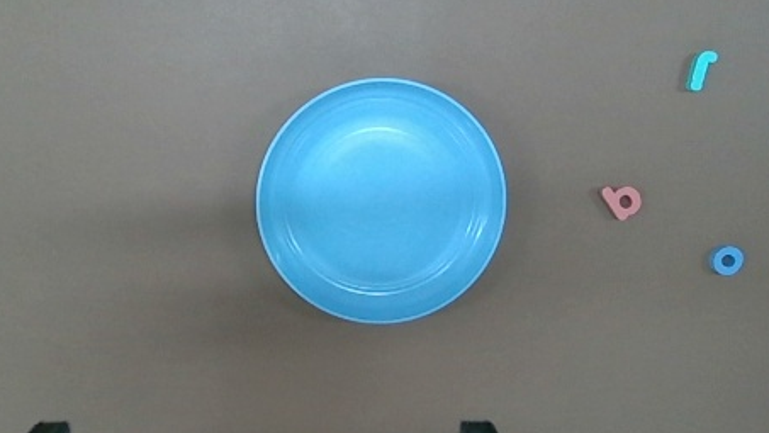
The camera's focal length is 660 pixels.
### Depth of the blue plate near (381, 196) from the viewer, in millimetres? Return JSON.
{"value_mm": 540}

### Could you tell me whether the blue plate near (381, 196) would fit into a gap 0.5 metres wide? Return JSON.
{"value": true}

